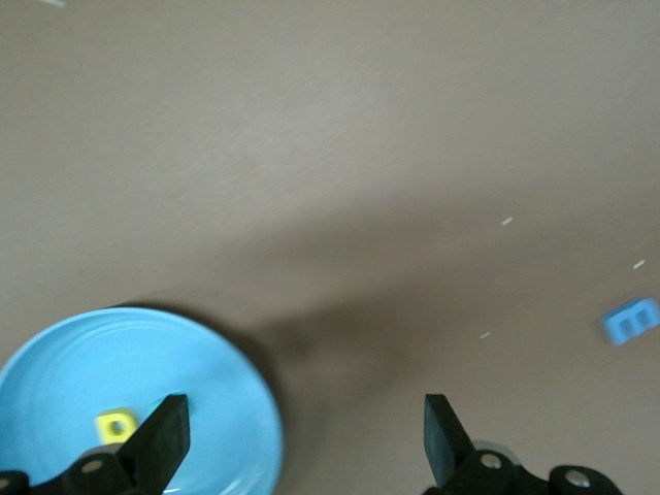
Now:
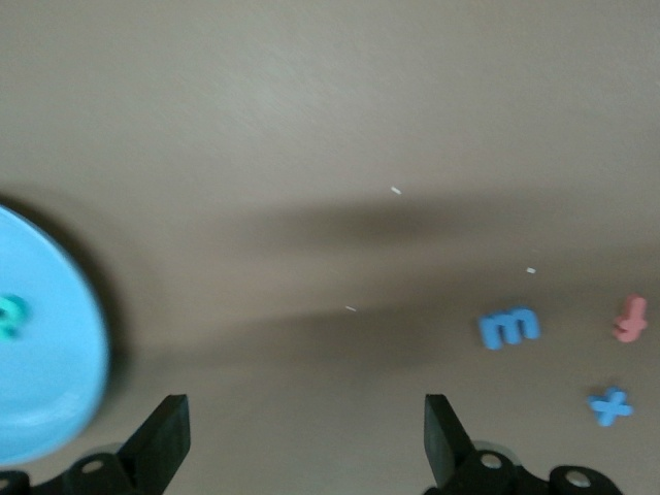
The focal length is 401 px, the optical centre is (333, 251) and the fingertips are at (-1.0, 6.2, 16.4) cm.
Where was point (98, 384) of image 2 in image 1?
[277, 440]
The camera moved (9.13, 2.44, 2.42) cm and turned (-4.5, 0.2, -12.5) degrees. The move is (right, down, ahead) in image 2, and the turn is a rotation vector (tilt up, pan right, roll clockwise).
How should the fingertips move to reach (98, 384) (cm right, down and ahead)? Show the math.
In image 1: (277, 440)
Lens distortion: small
Without the rotation = (277, 440) rotated by (4.5, -0.2, 12.5) degrees = (242, 387)
Parallax in x = 242 − 98 = 144 px
Pixels from centre = 242 − 333 = -91 px
Depth = (focal length × move right − pixels from centre × move ahead) ÷ parallax = (401 × 9.13 − (-91) × 2.42) ÷ 144 = (3661.13 − (-220.22)) ÷ 144 = 3881.35 ÷ 144 = 27.0 cm
Right of the camera ≈ -16.0 cm
Down from the camera ≈ 9.0 cm
From the fingertips = (right, down, depth) − fingertips = (-16.0, 9.0, 27.0) − (-1.0, 6.2, 16.4) = (-15.0, 2.8, 10.6) cm
If I closed now, would that point be between the fingertips? no
